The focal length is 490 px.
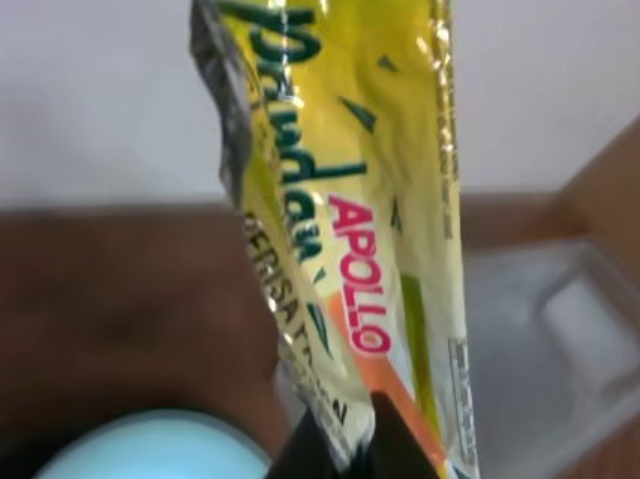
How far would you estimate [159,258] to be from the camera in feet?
1.137

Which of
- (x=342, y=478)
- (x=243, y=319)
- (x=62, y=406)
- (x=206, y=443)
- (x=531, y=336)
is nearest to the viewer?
(x=342, y=478)

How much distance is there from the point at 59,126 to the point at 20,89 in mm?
33

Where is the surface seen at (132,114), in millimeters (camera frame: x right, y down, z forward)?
(-119, -79, 316)

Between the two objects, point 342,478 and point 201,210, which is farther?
point 201,210

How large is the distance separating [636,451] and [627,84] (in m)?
0.404

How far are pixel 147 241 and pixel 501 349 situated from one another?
325 millimetres

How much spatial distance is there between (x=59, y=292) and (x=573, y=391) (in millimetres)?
446

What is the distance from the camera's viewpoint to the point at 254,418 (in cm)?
29.9

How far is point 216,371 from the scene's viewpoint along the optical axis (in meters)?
0.309

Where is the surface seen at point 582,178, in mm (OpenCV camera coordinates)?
(398, -92, 718)

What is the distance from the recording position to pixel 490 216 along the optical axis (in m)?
0.613

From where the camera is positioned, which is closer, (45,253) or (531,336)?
(45,253)

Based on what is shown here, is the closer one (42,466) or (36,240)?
(42,466)

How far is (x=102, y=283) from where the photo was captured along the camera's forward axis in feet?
1.035

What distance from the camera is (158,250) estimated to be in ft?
1.151

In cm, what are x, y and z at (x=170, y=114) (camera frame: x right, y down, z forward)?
(-9.9, -8.3, 32.8)

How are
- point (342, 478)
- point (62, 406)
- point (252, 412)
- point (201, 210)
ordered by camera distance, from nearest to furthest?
point (342, 478), point (62, 406), point (252, 412), point (201, 210)

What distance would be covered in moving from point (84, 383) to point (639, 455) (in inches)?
19.21

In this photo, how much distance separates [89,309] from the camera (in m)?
0.300

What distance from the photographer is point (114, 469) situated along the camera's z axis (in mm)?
216

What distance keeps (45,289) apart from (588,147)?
26.25 inches

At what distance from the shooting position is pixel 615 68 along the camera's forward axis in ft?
1.666
